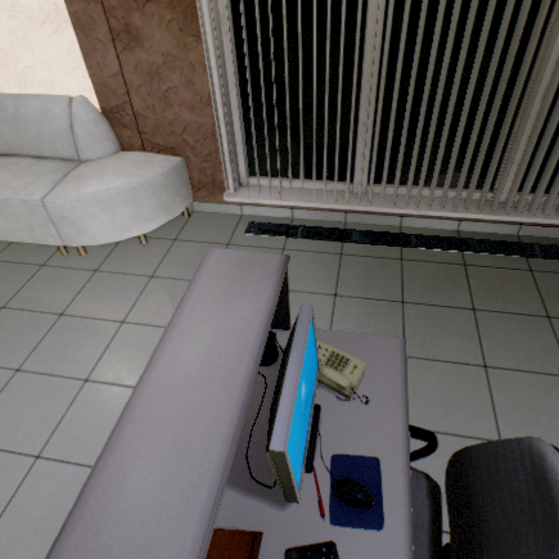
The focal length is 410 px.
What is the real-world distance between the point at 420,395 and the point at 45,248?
3.37m

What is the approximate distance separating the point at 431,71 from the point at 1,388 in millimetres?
3494

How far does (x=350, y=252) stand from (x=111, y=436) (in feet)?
8.84

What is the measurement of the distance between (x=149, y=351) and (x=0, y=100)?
259cm

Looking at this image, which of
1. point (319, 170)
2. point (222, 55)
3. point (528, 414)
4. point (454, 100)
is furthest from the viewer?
point (319, 170)

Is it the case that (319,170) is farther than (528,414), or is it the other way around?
(319,170)

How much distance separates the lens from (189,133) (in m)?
3.56

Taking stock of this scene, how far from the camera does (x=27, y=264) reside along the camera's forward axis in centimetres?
360

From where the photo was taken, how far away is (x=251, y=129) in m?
3.62

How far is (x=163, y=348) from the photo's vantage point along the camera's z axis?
131cm

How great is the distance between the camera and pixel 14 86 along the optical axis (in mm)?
3599

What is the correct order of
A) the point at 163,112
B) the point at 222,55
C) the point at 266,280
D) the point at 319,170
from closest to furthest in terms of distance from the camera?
the point at 266,280 → the point at 222,55 → the point at 163,112 → the point at 319,170

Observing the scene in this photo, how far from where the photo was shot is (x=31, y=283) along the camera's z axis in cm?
341

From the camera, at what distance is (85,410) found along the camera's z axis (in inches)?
99.4

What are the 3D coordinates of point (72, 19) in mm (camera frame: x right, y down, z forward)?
(-1545, -1949, 3099)

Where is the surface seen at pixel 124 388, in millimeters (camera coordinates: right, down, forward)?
(-975, 685, 2624)

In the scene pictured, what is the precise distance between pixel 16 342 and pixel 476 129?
11.9ft

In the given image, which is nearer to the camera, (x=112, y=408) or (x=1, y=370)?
(x=112, y=408)

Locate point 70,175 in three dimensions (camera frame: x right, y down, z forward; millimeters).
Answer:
(-1733, -868, 3449)

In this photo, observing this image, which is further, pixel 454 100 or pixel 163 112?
pixel 163 112

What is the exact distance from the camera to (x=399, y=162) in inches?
128

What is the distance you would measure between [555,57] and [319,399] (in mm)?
2871

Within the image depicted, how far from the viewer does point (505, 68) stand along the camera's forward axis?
266cm
